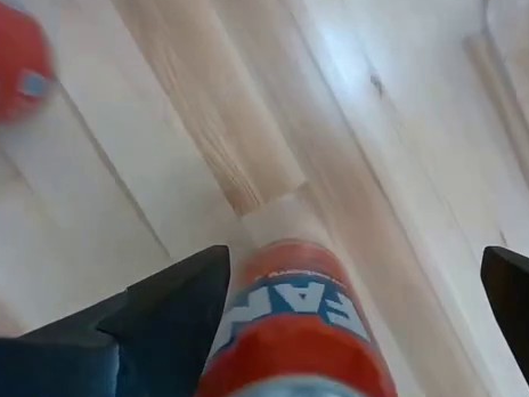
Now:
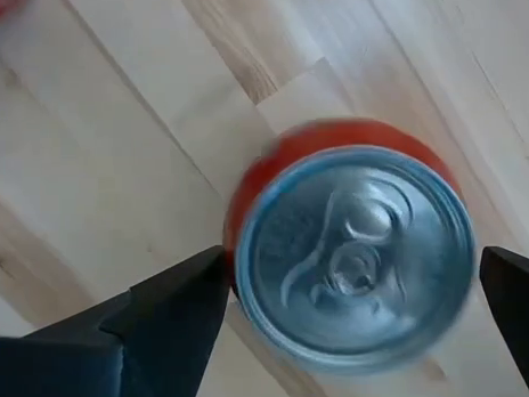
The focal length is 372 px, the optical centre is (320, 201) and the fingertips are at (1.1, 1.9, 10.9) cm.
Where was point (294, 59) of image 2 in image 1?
[279, 180]
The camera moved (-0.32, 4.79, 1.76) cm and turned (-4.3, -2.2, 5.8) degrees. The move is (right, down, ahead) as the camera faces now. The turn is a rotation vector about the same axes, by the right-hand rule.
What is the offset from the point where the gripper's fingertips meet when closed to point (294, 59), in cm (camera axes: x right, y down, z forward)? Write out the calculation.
Match in image 1: (279, 180)
Lens distortion: small
Corrected for the turn = (279, 180) rotated by (4.3, 2.2, -5.8) degrees = (290, 156)
Disparity in y = 156 − 59 = 97 px
Pixels from centre = 156 − 201 = -45 px
Depth = (focal length × move down − pixels from centre × move ahead) ÷ disparity = (372 × 4.79 − (-45) × 1.76) ÷ 97 = (1781.88 − (-79.2)) ÷ 97 = 1861.08 ÷ 97 = 19.2 cm
Right of the camera = (x − centre x) × depth ÷ focal length = (294 − 320) × 19.2 ÷ 372 = -1.3 cm
Down from the camera = (y − centre y) × depth ÷ focal length = (59 − 201) × 19.2 ÷ 372 = -7.3 cm
Offset = (right, down, depth) − fingertips = (-1.3, -7.3, 19.2) − (1.1, 1.9, 10.9) = (-2.4, -9.2, 8.3) cm
Between the fingers? no
